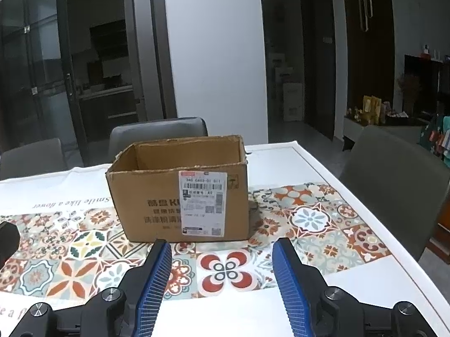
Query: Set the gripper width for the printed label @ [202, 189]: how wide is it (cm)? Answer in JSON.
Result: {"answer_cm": 7.2}
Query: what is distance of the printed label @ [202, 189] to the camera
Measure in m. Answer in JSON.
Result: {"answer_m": 0.396}
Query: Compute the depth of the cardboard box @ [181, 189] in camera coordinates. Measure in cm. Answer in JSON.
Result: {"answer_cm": 39.7}
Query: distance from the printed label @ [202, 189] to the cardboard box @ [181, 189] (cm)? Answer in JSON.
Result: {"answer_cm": 3.3}
